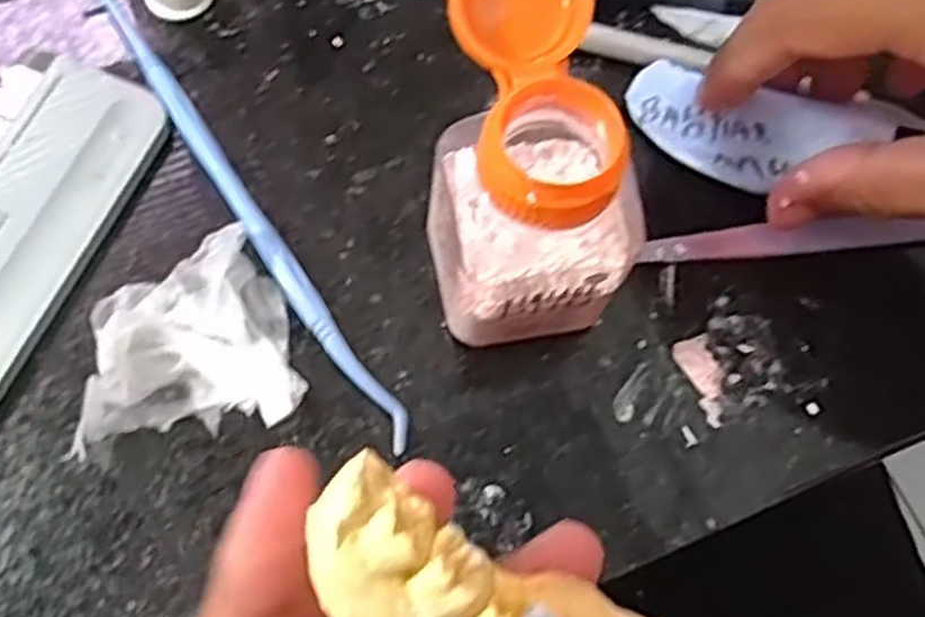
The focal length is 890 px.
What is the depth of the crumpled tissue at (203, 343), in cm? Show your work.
Edges: (75, 429), (307, 387)
True size ≈ 5.8 cm
Apparent size = √((307 - 75)² + (429 - 387)²) = 236 px
Distance from the camera = focal length · true size / apparent size = 890 · 5.8 / 236 = 21.9 cm
